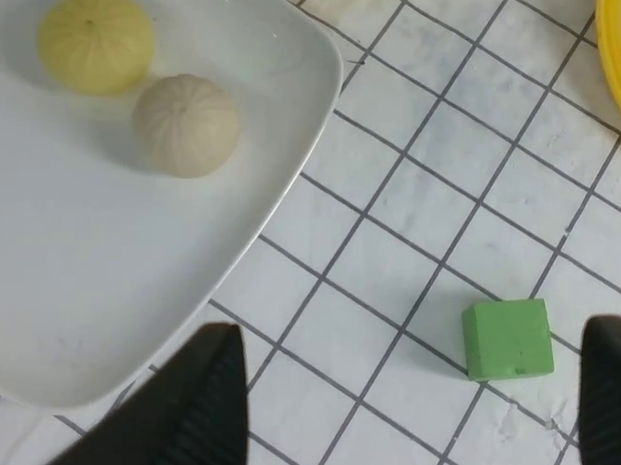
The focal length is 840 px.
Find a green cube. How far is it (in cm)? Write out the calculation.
Pixel: (506, 326)
Edges: (504, 302), (511, 378)
Apparent size = √((511 − 504)² + (378 − 302)²) = 76 px
Actual size ≈ 3.4 cm
Depth = focal length × actual size ÷ apparent size = 840 × 3.4 ÷ 76 = 37.6 cm
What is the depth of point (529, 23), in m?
0.49
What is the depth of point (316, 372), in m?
0.41
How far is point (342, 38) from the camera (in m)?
0.48
